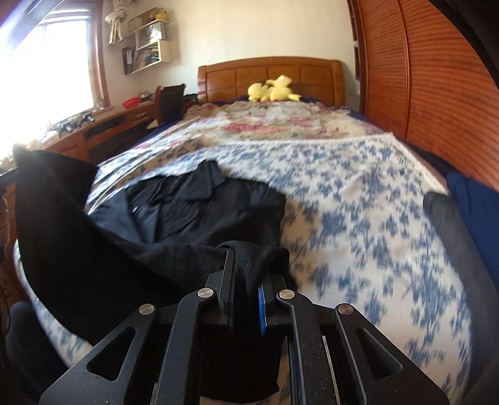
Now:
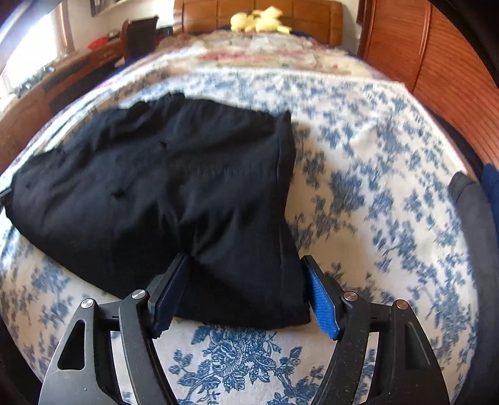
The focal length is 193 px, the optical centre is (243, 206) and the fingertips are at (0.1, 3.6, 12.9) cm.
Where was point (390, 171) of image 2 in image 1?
[370, 206]
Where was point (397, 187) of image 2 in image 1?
[374, 216]
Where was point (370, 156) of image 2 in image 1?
[354, 199]
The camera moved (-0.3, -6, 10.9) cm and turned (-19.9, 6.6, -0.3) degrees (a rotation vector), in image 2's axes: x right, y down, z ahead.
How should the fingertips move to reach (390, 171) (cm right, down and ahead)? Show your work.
Match in image 1: (370, 206)
Lens distortion: too large to triangulate
Depth by eye ≈ 21.7 cm
Right of the camera ≈ 21.4 cm
Down from the camera ≈ -5.1 cm
Offset = (right, down, depth) - fingertips = (21.4, -5.1, 21.7) - (0.1, 3.6, 12.9) = (21.3, -8.7, 8.8) cm
Between the fingers? no
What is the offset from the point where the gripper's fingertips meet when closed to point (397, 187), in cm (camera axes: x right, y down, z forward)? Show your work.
Match in image 1: (374, 216)
Lens distortion: too large to triangulate
Depth by eye ≈ 19.9 cm
Right of the camera ≈ 20.9 cm
Down from the camera ≈ -2.5 cm
Offset = (right, down, depth) - fingertips = (20.9, -2.5, 19.9) - (0.1, 3.6, 12.9) = (20.8, -6.1, 7.0) cm
Between the fingers? no
